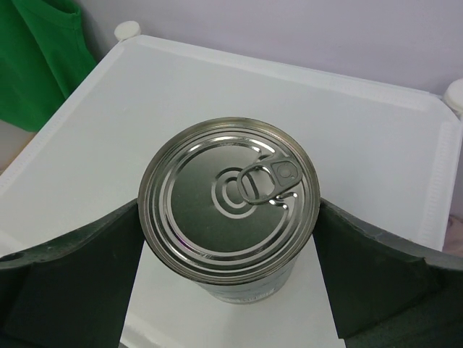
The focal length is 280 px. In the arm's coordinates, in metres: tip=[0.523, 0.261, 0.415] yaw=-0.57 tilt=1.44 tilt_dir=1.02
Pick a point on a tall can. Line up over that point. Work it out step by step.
Tall can: at (228, 196)
Spot straight below the gripper: (227, 206)
Offset right in the picture ≈ 0.005 m
Offset up in the picture ≈ -0.005 m, ignoring height (the point only appears above the landing spot because of the viewpoint)
Picture right, in the arm's axes = (cos(yaw), sin(yaw)) = (cos(-0.57), sin(-0.57)) = (0.842, -0.540)
Picture up, in the arm's axes = (-sin(yaw), cos(yaw)) = (0.540, 0.842)
Move = offset right × picture right + offset up × picture up = 0.005 × (0.842, -0.540) + (-0.005) × (0.540, 0.842) = (0.002, -0.007) m
New position = tip + move = (0.523, 0.261) + (0.002, -0.007) = (0.525, 0.254) m
Distance to move = √(0.002² + (-0.007)²) = 0.007 m
Lined up already (within 0.02 m)? 0.007 < 0.02, so yes
